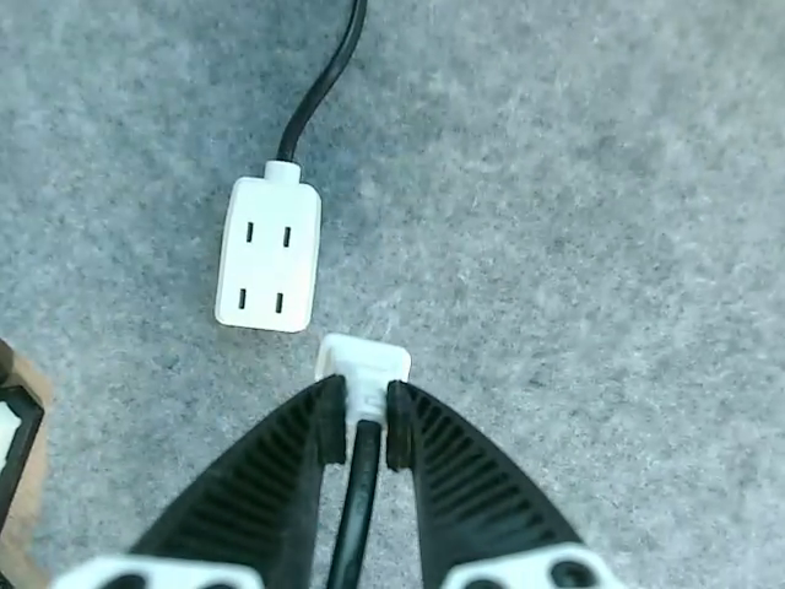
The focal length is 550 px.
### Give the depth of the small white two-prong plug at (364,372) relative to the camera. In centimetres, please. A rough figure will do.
14 centimetres

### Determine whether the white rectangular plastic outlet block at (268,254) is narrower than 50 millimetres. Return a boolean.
true

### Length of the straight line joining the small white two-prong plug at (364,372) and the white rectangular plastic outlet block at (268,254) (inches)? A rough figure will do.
3 inches

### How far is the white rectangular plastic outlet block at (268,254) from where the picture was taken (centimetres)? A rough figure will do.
19 centimetres

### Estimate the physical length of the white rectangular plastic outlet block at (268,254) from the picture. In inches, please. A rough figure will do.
2 inches

